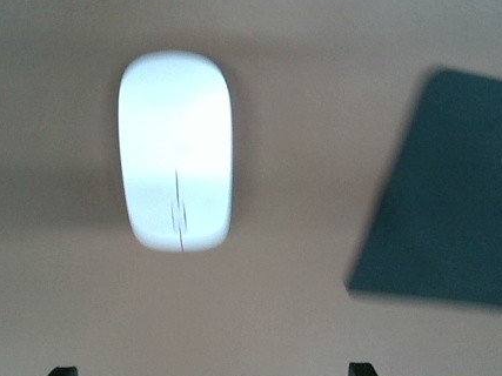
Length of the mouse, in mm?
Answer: 118 millimeters.
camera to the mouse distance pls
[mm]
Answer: 249 millimeters.
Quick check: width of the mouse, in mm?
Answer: 61 millimeters.
